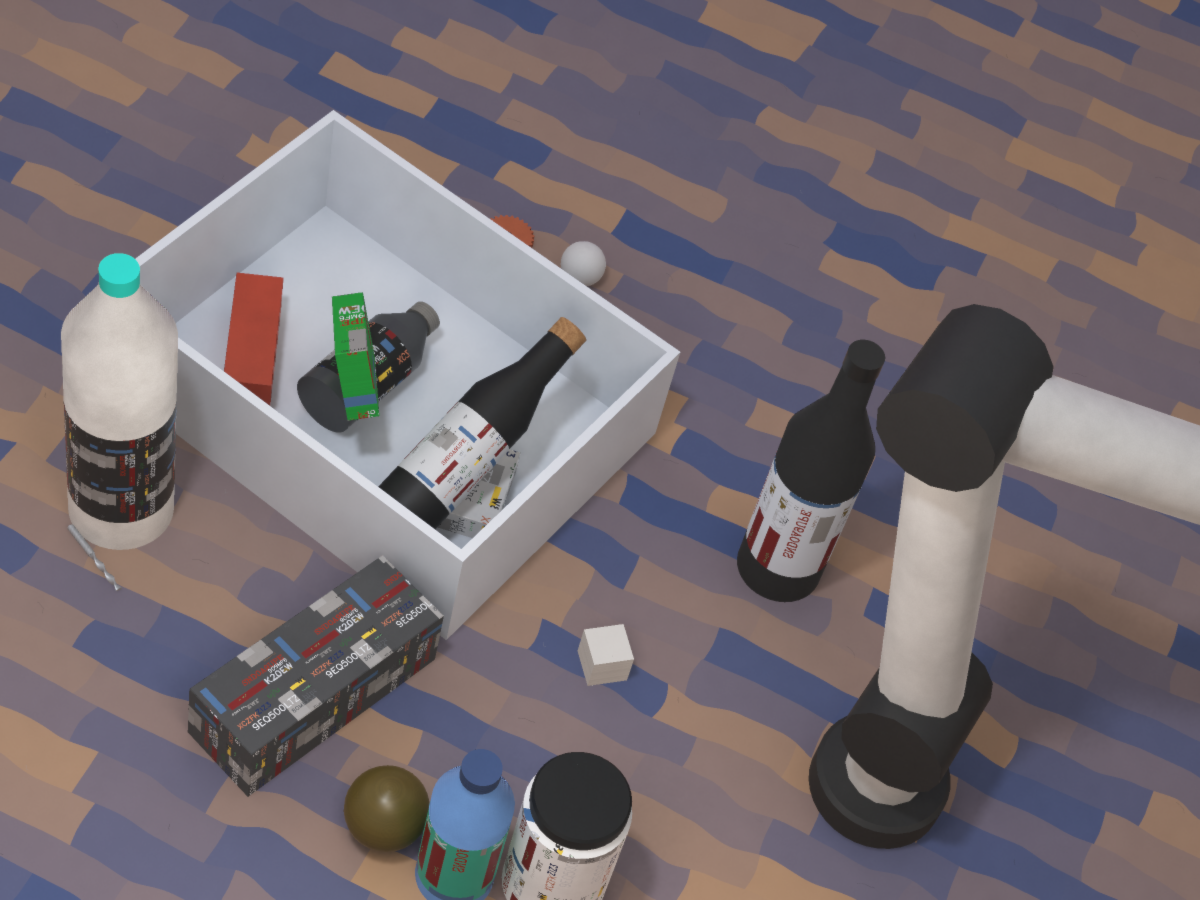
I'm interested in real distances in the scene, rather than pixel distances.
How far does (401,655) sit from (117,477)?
268 millimetres

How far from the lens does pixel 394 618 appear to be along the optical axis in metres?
1.814

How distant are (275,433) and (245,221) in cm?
26.3

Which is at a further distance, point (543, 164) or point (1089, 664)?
point (543, 164)

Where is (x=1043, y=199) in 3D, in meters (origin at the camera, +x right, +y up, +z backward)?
(0.456, 0.258, -2.321)

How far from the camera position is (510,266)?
2.027 metres

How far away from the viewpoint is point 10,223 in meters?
2.079

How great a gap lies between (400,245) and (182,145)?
244 mm

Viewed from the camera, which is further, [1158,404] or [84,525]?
[1158,404]

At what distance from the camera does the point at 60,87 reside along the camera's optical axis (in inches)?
86.17

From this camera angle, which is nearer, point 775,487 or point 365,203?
point 775,487

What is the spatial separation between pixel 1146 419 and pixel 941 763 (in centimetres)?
33.6

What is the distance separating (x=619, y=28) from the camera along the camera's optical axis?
2368 mm

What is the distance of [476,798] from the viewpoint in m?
1.636

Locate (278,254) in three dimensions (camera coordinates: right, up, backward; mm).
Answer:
(-300, 182, -2106)

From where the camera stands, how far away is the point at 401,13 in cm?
232.7

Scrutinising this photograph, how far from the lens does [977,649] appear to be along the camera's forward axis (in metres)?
1.976
